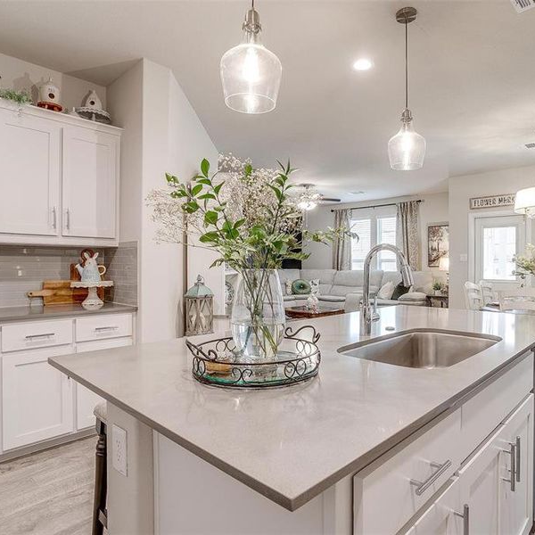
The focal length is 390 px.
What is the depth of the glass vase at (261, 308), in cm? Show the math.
Opposite edges: (257, 269), (257, 360)
True span ≈ 26.2 cm
Apparent span = 360 - 269 = 91 px
Depth = focal length * true span / apparent span = 390 * 26.2 / 91 = 112.3 cm
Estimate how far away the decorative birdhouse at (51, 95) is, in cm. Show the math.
Opposite edges: (49, 78), (49, 110)
True span ≈ 22.8 cm
Apparent span = 110 - 78 = 32 px
Depth = focal length * true span / apparent span = 390 * 22.8 / 32 = 277.9 cm
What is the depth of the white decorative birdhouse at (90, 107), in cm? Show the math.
Opposite edges: (82, 99), (111, 123)
True span ≈ 28.5 cm
Apparent span = sqrt((111 - 82)^2 + (123 - 99)^2) = 38 px
Depth = focal length * true span / apparent span = 390 * 28.5 / 38 = 292.5 cm
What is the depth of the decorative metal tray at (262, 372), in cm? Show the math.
Opposite edges: (192, 368), (320, 352)
True span ≈ 35.6 cm
Apparent span = sqrt((320 - 192)^2 + (368 - 352)^2) = 129 px
Depth = focal length * true span / apparent span = 390 * 35.6 / 129 = 107.6 cm
